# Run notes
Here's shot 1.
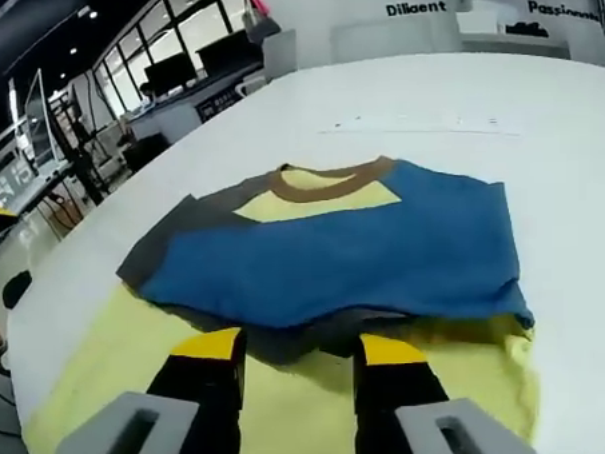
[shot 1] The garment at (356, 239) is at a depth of 210 mm.
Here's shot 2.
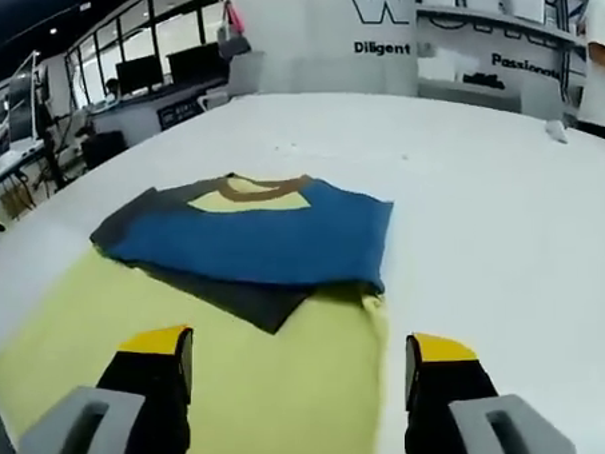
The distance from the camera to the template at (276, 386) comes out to 164 mm.
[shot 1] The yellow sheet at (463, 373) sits 115 mm from the camera.
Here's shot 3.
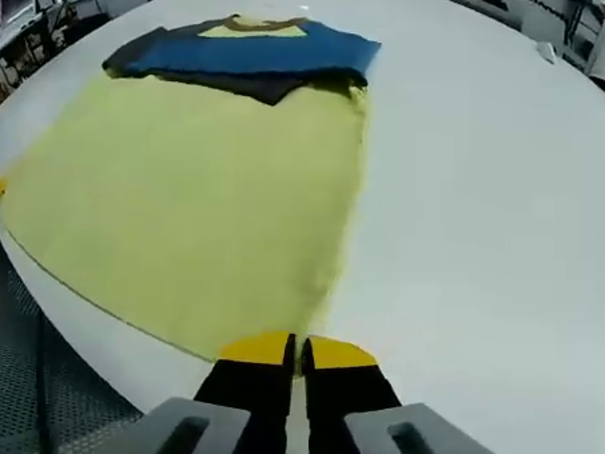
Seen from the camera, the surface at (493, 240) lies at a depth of 166 mm.
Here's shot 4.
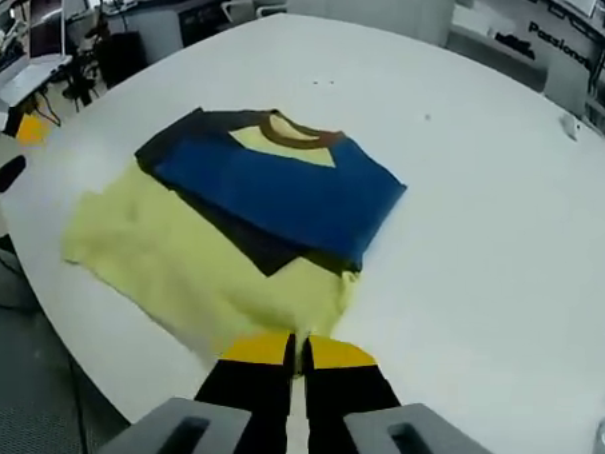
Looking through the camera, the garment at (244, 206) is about 313 mm away.
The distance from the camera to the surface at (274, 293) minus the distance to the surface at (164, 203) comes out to -58 mm.
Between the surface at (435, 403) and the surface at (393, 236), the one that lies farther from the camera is the surface at (393, 236).
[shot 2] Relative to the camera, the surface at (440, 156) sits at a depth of 434 mm.
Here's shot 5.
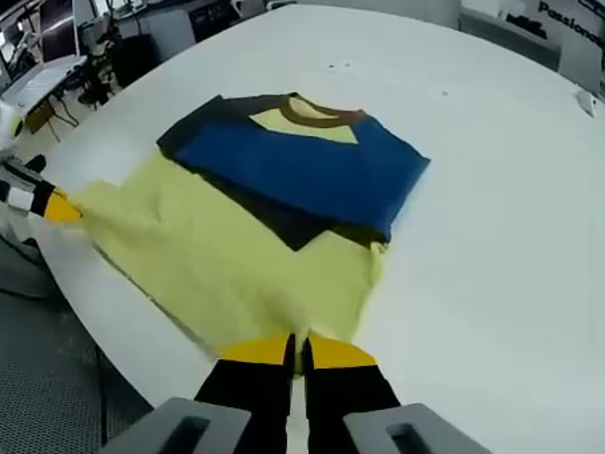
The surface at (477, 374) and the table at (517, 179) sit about 270 mm from each other.
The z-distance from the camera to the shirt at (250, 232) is 287 mm.
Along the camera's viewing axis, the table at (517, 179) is 306 mm out.
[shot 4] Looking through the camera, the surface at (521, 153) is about 418 mm away.
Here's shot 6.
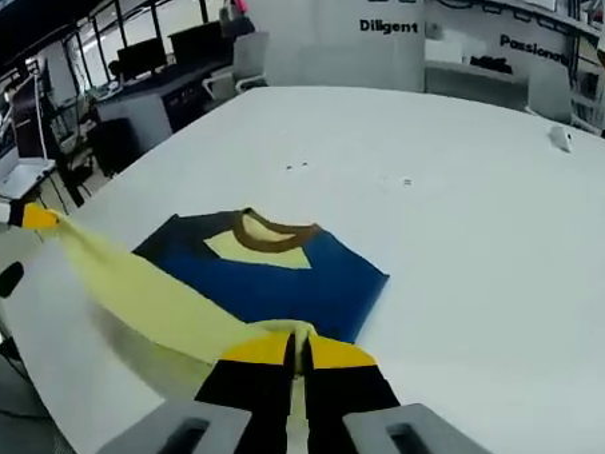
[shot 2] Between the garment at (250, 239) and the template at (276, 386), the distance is 158 mm.
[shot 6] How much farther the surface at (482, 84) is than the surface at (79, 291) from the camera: 1099 mm.
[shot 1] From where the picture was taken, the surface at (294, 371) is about 149 mm away.
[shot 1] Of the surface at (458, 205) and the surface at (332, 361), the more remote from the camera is the surface at (458, 205).
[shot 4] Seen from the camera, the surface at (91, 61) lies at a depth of 2464 mm.
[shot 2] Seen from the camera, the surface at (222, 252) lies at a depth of 272 mm.
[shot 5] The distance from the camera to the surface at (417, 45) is 580 mm.
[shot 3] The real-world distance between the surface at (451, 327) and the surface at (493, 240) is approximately 74 mm.
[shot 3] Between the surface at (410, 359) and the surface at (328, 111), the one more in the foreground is the surface at (410, 359).
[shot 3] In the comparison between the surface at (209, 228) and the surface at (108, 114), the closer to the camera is the surface at (209, 228).
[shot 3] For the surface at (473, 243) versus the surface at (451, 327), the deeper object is the surface at (473, 243).
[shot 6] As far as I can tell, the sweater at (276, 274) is 347 mm from the camera.
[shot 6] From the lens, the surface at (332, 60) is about 1053 mm away.
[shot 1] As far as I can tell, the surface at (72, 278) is 310 mm from the camera.
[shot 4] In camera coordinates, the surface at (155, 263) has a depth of 273 mm.
